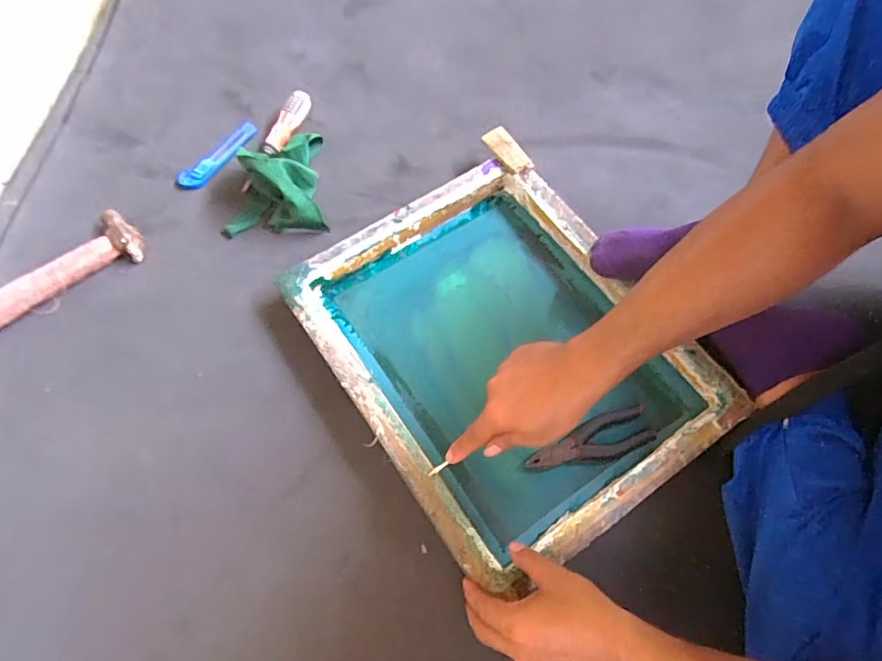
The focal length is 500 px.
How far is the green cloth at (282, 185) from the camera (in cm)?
68.7
